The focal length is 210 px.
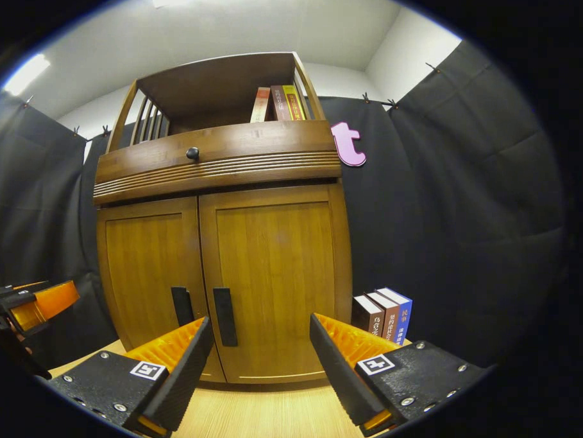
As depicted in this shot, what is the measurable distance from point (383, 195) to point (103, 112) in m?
1.970

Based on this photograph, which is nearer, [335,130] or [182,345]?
[182,345]

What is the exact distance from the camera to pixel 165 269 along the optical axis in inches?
13.73

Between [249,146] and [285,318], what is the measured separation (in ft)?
1.288

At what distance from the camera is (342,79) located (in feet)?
4.209

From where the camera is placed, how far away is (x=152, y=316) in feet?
1.089

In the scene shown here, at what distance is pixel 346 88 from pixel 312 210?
4.217 ft

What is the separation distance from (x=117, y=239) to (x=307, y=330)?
1.544 feet

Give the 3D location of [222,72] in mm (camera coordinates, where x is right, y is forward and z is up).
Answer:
(-213, 530, 603)

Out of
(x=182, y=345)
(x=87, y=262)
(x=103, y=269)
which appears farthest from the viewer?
(x=87, y=262)

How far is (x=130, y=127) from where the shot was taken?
31.92 inches

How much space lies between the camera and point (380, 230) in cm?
90.5

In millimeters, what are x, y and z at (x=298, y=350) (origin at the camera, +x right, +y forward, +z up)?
(30, 351, -313)

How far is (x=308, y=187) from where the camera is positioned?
1.267 ft

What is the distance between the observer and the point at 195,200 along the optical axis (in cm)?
36.8

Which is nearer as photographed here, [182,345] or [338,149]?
[182,345]

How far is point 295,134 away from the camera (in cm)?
39.7
